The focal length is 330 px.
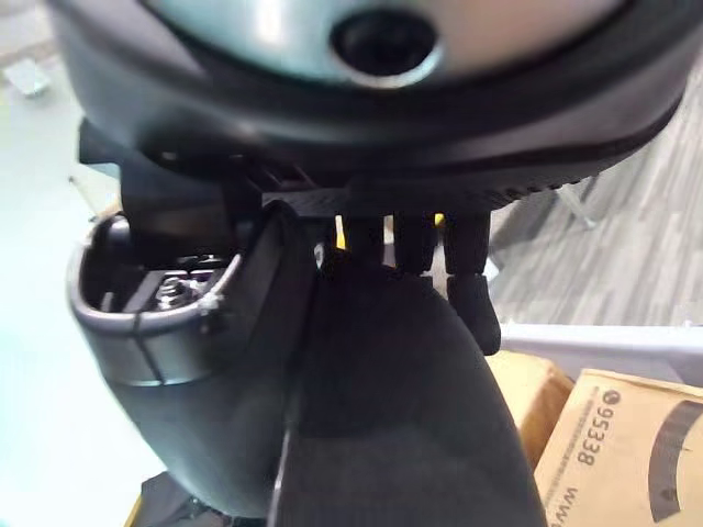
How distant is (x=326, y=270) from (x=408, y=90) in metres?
0.049

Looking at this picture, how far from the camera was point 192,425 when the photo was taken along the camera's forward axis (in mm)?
61

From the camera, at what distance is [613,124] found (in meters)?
0.056

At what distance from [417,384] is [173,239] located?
53 millimetres

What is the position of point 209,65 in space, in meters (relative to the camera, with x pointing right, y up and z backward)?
(-0.022, 0.030, -0.049)

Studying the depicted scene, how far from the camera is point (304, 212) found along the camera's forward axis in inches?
3.50

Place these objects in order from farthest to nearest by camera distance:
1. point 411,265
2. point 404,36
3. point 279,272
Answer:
1. point 411,265
2. point 279,272
3. point 404,36

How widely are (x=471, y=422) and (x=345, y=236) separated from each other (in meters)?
0.081

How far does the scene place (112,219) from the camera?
0.063m

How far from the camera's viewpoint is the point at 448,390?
2.55 inches

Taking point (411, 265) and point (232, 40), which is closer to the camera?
point (232, 40)

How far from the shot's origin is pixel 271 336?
6.3 centimetres

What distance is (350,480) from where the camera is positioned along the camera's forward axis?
5.4 cm

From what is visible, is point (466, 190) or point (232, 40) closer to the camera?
point (232, 40)

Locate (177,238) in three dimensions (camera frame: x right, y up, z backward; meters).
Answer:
(-0.033, 0.006, -0.061)

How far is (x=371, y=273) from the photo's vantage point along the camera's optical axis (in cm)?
8.6

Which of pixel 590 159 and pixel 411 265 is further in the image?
pixel 411 265

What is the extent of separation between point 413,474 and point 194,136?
0.218 ft

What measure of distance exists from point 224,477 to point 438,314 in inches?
2.23

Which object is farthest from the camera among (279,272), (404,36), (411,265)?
(411,265)

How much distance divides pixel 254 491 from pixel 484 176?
80 millimetres

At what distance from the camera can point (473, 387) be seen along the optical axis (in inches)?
2.63

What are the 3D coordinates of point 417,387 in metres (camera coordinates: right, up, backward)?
(0.012, -0.023, -0.064)
